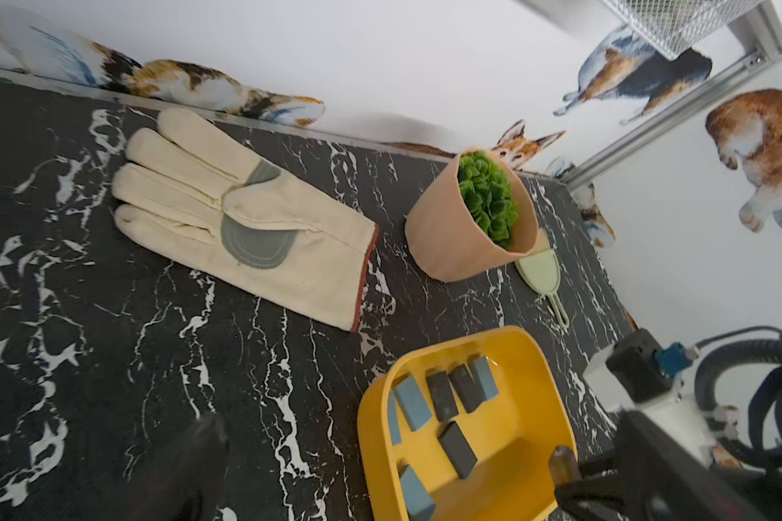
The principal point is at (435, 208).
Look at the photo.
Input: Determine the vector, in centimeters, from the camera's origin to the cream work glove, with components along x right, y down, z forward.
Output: (-18.8, 0.6, 37.6)
